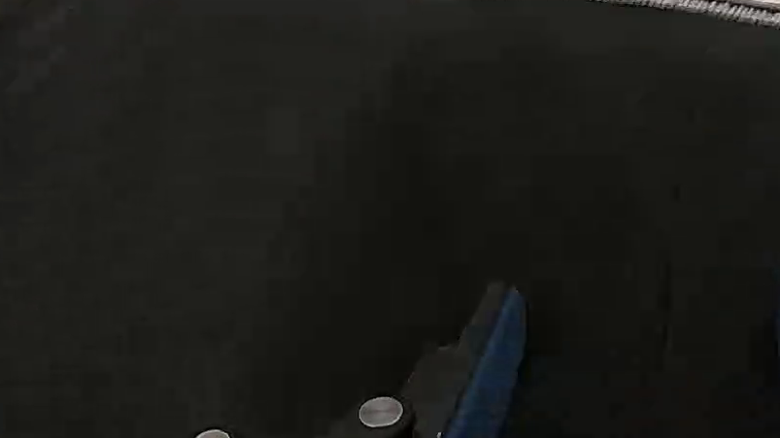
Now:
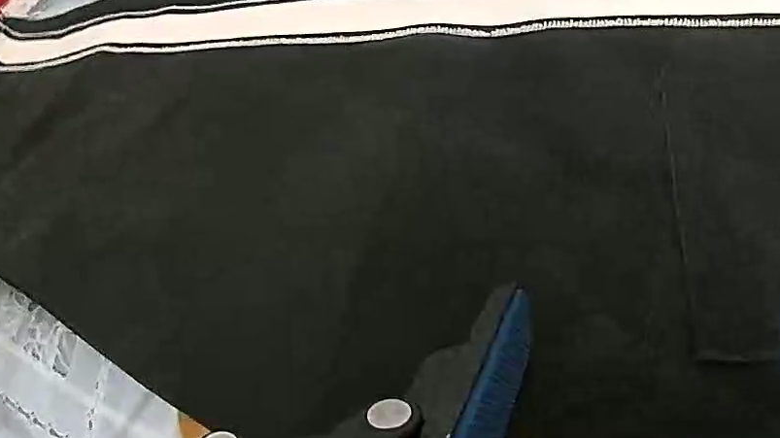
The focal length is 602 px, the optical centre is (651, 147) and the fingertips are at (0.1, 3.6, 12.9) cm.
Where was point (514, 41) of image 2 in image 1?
[496, 2]
